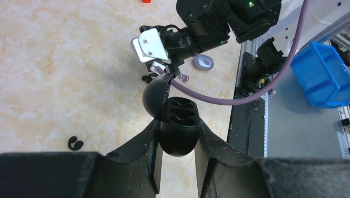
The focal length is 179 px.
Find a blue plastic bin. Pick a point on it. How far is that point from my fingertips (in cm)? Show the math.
Where the fingertips would meet: at (177, 122), depth ≈ 14.9 cm
Blue plastic bin: at (320, 74), depth ≈ 64.1 cm
Forward = object depth - fingertip depth = 64.1 - 14.9 = 49.2 cm
Right of the fingertips ≈ 51.7 cm
Down from the fingertips ≈ -10.9 cm
Total distance = √(forward² + right² + down²) = √(49.2² + 51.7² + (-10.9)²) = 72.2 cm
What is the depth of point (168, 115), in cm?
10.8
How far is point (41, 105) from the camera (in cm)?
33.4
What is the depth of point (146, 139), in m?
0.094
